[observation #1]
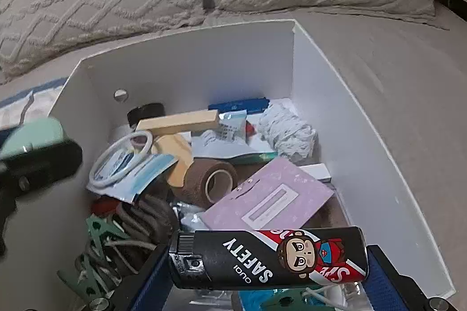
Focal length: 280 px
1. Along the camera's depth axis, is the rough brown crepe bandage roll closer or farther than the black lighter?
farther
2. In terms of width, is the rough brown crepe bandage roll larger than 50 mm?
no
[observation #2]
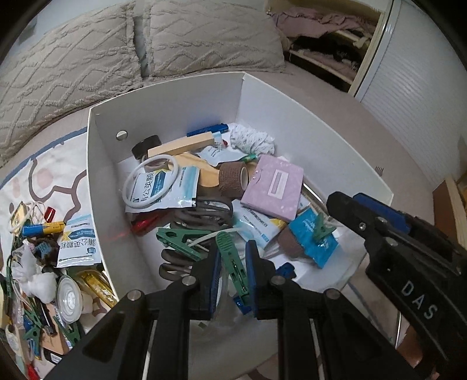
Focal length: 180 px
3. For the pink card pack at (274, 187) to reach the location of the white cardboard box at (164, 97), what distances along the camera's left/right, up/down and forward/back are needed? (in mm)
155 left, 138 up and 3 forward
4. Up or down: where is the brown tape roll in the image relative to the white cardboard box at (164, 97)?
down
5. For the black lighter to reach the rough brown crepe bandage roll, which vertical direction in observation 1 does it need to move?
up
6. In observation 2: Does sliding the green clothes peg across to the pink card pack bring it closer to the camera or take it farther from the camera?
farther
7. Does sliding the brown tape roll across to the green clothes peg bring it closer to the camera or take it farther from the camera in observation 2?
closer
